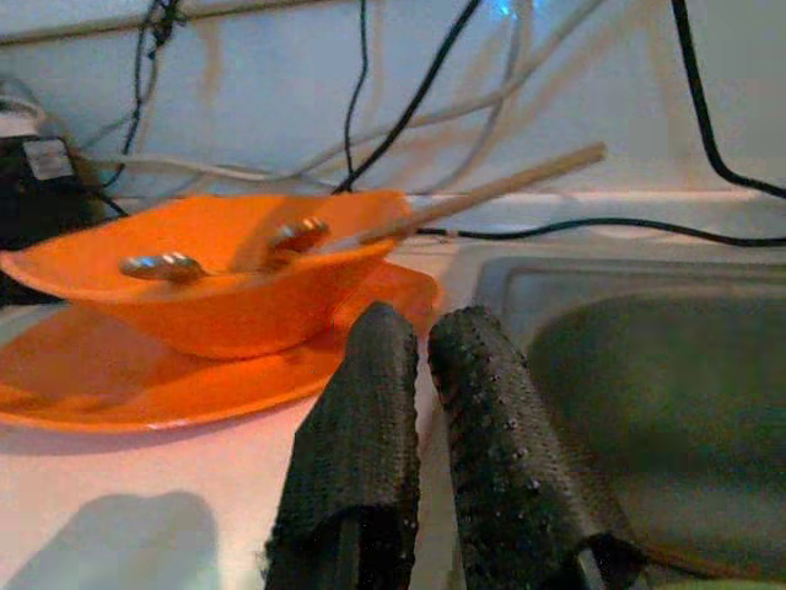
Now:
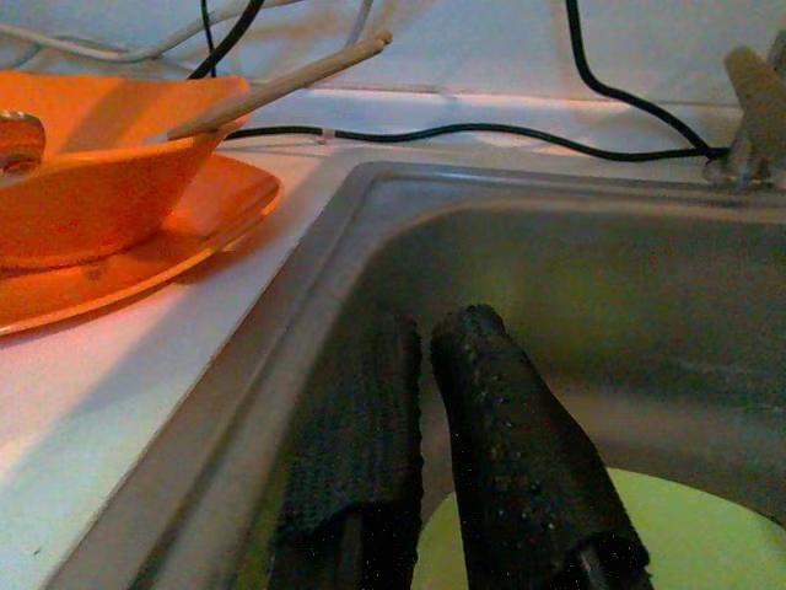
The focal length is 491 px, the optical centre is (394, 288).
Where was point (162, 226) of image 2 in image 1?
[333, 321]
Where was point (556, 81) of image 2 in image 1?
[674, 175]
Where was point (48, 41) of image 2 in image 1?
[209, 168]
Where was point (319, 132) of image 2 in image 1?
[443, 232]
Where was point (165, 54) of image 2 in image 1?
[306, 173]
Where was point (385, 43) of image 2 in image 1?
[594, 154]
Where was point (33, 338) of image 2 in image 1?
[243, 424]
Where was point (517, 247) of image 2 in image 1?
[661, 336]
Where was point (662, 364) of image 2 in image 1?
out of view
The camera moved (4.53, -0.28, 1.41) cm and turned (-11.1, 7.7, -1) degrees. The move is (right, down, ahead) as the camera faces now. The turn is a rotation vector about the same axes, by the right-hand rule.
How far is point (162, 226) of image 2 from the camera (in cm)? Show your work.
Match in image 1: (333, 321)
Lens distortion: small
Without the rotation = (333, 321) rotated by (11.1, -7.7, 1) degrees = (264, 223)
Parallax in x = 264 - 162 = 102 px
Pixels from centre = 264 - 394 = -130 px
Depth = (focal length * move right - pixels from centre * move ahead) / parallax = (491 * 4.53 - (-130) * 1.41) / 102 = (2224.23 - (-183.3)) / 102 = 2407.53 / 102 = 23.6 cm
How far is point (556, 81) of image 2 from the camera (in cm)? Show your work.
Match in image 1: (674, 175)
Lens distortion: small
Without the rotation = (674, 175) rotated by (11.1, -7.7, 1) degrees = (609, 85)
Parallax in x = 609 - 556 = 53 px
Pixels from centre = 609 - 394 = 215 px
Depth = (focal length * move right - pixels from centre * move ahead) / parallax = (491 * 4.53 - 215 * 1.41) / 53 = (2224.23 - 303.15) / 53 = 1921.08 / 53 = 36.2 cm
